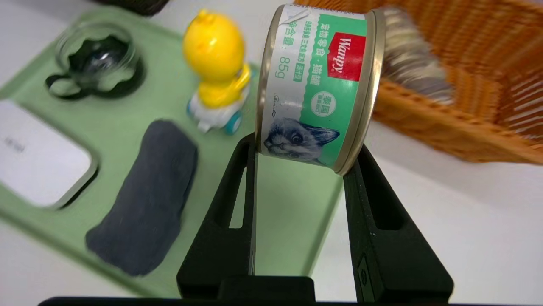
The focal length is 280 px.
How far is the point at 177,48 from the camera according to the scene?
361 millimetres

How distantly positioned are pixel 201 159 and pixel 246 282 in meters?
0.244

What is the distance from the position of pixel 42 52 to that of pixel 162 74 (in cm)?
14.7

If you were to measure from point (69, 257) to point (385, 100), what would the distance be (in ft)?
1.039

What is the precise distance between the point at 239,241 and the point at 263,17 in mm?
397

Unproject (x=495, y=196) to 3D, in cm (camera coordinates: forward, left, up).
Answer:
(30.7, -24.9, -4.4)

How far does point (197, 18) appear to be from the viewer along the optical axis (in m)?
0.213

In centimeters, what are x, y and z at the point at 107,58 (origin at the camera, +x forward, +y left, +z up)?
(31.0, 18.9, 11.1)

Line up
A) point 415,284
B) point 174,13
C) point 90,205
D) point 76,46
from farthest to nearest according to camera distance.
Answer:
point 174,13
point 76,46
point 90,205
point 415,284

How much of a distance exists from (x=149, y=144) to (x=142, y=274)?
0.340ft

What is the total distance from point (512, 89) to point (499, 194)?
132 mm

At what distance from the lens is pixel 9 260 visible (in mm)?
239

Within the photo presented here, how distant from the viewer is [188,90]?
0.336 meters

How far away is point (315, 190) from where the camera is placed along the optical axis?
293mm

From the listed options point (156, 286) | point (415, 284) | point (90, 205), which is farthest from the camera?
point (90, 205)

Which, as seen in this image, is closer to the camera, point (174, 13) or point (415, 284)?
point (415, 284)

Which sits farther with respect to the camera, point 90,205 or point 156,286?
point 90,205

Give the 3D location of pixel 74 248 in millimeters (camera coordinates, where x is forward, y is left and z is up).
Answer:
(248, 181, -83)

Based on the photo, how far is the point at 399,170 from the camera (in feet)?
1.023

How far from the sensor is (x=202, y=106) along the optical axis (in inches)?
11.04

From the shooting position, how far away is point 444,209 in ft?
0.970

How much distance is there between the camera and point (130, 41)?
305mm
